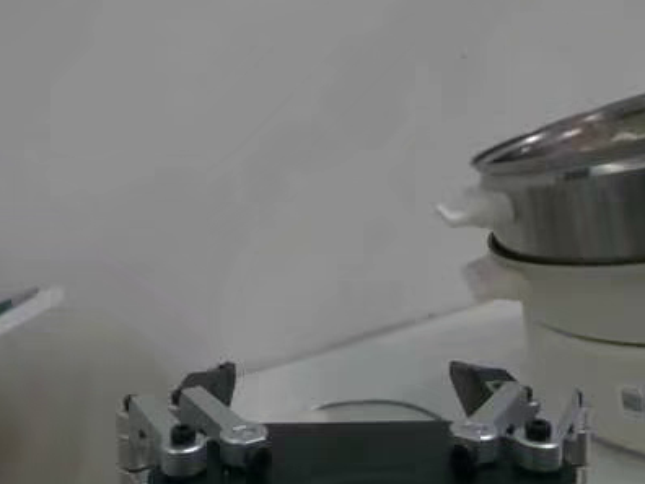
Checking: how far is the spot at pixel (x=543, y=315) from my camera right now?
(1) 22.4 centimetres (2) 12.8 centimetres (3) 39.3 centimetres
3
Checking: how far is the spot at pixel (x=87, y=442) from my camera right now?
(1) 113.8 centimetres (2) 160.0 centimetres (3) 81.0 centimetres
3
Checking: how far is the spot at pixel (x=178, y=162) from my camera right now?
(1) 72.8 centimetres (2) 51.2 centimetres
1
